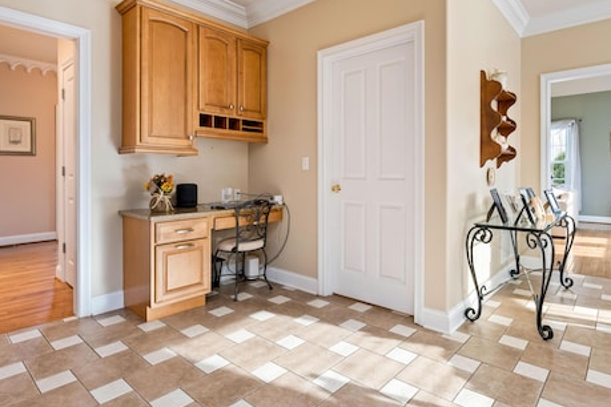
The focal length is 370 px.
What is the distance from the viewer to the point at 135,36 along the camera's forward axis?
112 inches

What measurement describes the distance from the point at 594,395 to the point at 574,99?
835cm

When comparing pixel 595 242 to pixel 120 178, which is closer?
pixel 120 178

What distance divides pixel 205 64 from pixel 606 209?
884 centimetres

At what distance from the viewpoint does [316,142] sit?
138 inches

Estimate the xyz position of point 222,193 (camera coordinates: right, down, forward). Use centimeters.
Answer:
(-88, -12, 390)

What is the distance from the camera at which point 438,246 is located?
2.81 meters

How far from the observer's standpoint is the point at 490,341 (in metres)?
2.68

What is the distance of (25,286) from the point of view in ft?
12.1

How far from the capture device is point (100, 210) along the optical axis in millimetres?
3039

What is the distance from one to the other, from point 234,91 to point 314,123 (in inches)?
34.2

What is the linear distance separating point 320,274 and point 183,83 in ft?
6.99

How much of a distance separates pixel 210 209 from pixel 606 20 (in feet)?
14.9

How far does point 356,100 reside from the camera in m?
3.26

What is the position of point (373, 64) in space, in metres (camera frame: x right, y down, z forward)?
(0.57, -1.19, 3.11)

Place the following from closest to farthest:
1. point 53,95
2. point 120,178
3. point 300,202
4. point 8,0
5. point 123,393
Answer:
point 123,393, point 8,0, point 120,178, point 300,202, point 53,95

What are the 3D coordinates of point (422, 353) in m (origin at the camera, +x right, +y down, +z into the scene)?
(0.73, 0.93, 2.50)

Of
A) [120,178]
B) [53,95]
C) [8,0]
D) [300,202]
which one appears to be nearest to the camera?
[8,0]

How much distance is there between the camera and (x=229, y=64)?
3529mm

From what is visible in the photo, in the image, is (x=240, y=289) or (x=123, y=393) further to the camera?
(x=240, y=289)

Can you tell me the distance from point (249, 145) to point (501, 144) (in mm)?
2503

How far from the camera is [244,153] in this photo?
4.16 metres

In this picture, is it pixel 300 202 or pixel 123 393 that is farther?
pixel 300 202
